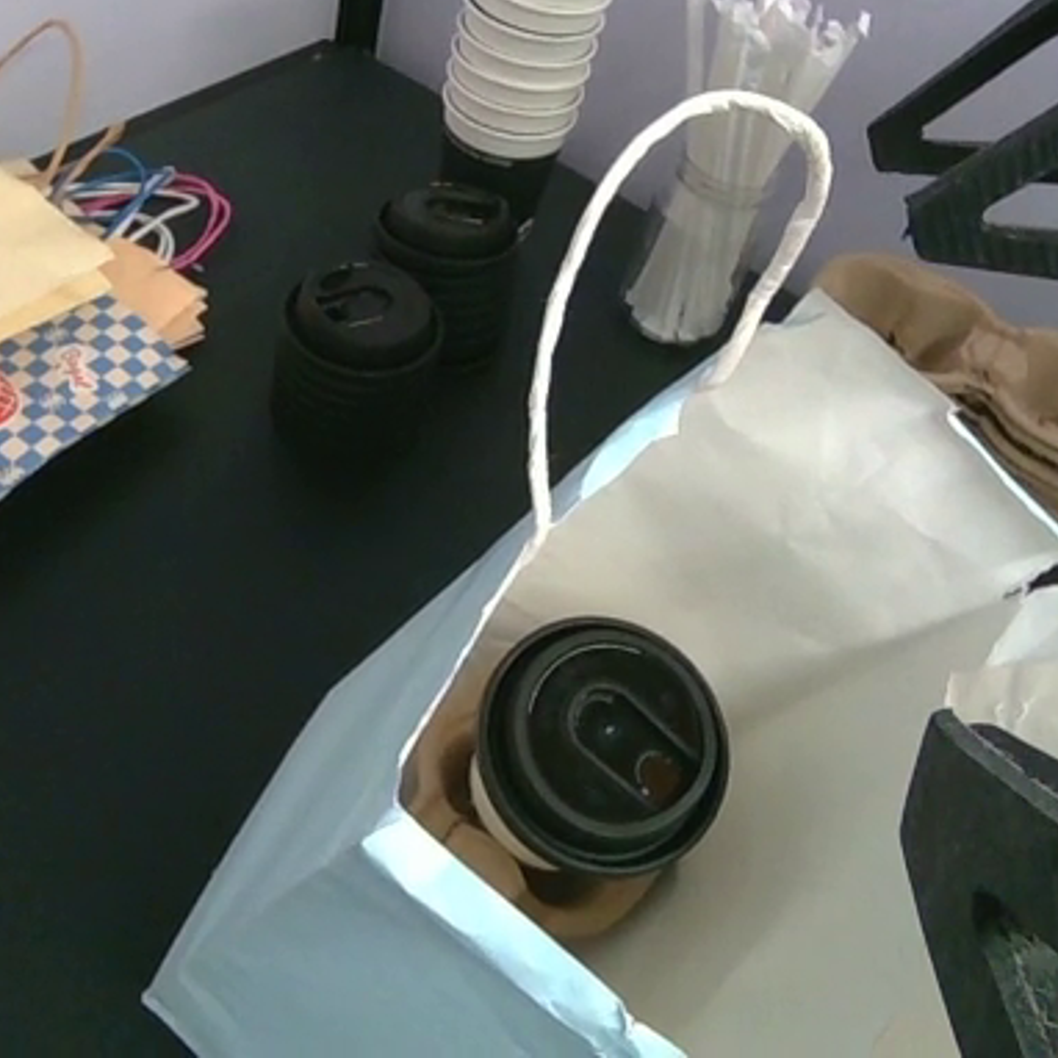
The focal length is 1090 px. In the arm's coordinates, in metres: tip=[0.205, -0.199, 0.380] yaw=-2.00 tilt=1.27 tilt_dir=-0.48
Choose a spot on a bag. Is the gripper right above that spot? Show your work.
Bag: pixel (799, 516)
Spot straight below the gripper: below the picture
Offset right in the picture ~ 0.153 m
Offset up in the picture ~ 0.193 m
Picture right, in the arm's axes = (cos(yaw), sin(yaw)) = (cos(-2.00), sin(-2.00)) = (-0.416, -0.909)
Picture up, in the arm's axes = (-sin(yaw), cos(yaw)) = (0.909, -0.416)
Move = offset right * picture right + offset up * picture up = 0.153 * (-0.416, -0.909) + 0.193 * (0.909, -0.416) = (0.112, -0.219) m
Target = tip + move = (0.205, -0.199) + (0.112, -0.219) = (0.317, -0.418) m
Length of the move = sqrt(0.112**2 + (-0.219)**2) = 0.246 m
Lined up (within 0.02 m)? 0.246 >= 0.02, so no
